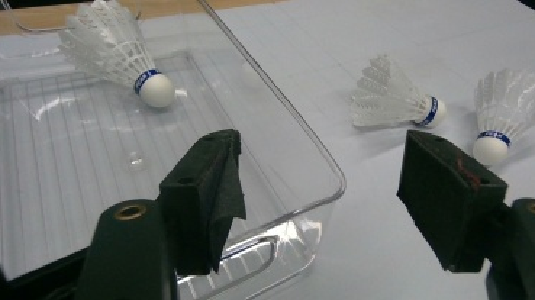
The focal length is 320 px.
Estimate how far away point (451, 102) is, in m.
0.318
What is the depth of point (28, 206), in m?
0.190
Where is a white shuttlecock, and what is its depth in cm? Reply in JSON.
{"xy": [102, 47], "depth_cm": 22.6}
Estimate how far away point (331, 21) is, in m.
0.395
